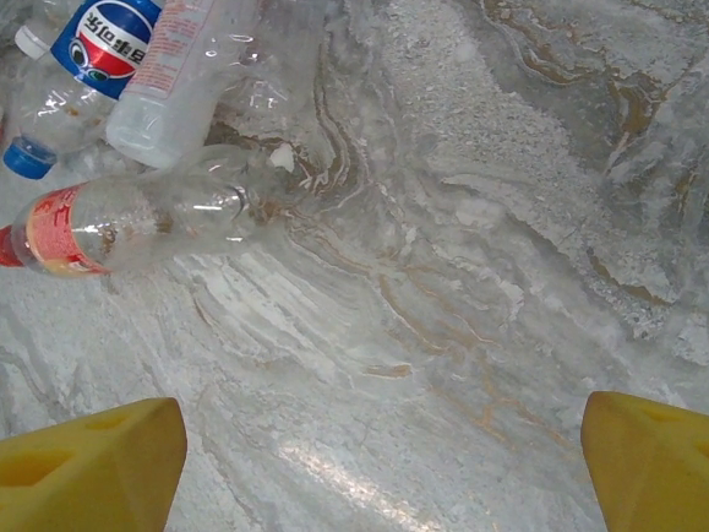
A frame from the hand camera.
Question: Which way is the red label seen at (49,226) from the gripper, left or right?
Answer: Left

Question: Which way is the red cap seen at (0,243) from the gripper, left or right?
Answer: Left

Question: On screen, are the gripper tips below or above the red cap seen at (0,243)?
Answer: Below

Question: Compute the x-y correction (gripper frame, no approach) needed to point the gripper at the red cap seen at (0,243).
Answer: Left 27.7 centimeters / down 7.9 centimeters

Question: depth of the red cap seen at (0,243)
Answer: About 34.6 centimeters

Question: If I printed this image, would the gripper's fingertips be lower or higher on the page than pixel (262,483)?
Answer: Higher

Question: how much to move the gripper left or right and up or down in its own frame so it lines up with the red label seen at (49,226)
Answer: Left 20.4 centimeters / down 4.6 centimeters

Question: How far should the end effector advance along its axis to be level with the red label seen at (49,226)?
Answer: About 20.0 centimeters

